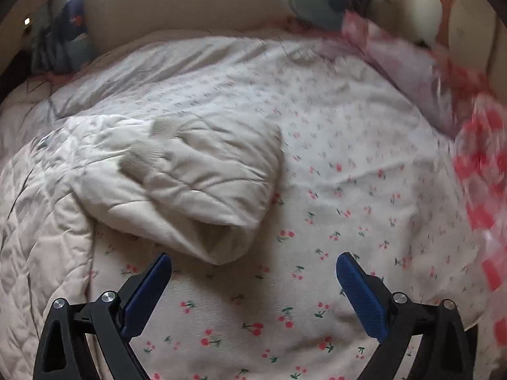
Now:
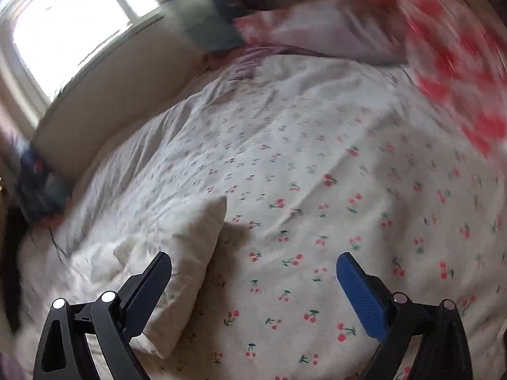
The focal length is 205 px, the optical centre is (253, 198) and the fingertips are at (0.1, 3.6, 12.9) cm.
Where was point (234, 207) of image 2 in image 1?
[295, 150]
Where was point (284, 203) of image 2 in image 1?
[342, 169]
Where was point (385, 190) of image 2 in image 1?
[415, 202]
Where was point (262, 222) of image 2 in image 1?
[321, 172]
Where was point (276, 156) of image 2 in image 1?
[338, 133]
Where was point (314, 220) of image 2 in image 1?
[364, 193]
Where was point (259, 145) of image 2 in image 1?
[324, 116]
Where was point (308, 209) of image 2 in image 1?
[361, 183]
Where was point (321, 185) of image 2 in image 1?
[374, 173]
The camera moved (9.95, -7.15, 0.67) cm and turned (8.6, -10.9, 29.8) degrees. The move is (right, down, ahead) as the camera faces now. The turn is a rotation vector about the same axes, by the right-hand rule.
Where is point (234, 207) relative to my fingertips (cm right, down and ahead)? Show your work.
Same point in image 1: (295, 150)
Lens distortion: small
Without the rotation = (295, 150) rotated by (-8.6, 10.9, -29.8) degrees = (311, 154)
Parallax in x = 311 - 234 = 77 px
Pixels from centre = 311 - 253 = 58 px
Depth = (focal length × move right - pixels from centre × move ahead) / parallax = (205 × 9.95 - 58 × 0.67) / 77 = (2039.75 - 38.86) / 77 = 2000.89 / 77 = 26.0 cm
Right of the camera ≈ -2.4 cm
Down from the camera ≈ 1.3 cm
From the fingertips = (right, down, depth) - fingertips = (-2.4, 1.3, 26.0) - (0.1, 3.6, 12.9) = (-2.5, -2.3, 13.1) cm
Would the fingertips close on that exact spot? no
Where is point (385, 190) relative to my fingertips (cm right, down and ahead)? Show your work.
Same point in image 1: (415, 202)
Lens distortion: too large to triangulate
Depth ≈ 16.1 cm
Right of the camera ≈ 12.2 cm
Down from the camera ≈ -0.7 cm
From the fingertips = (right, down, depth) - fingertips = (12.2, -0.7, 16.1) - (0.1, 3.6, 12.9) = (12.1, -4.3, 3.2) cm
Would the fingertips close on that exact spot? no
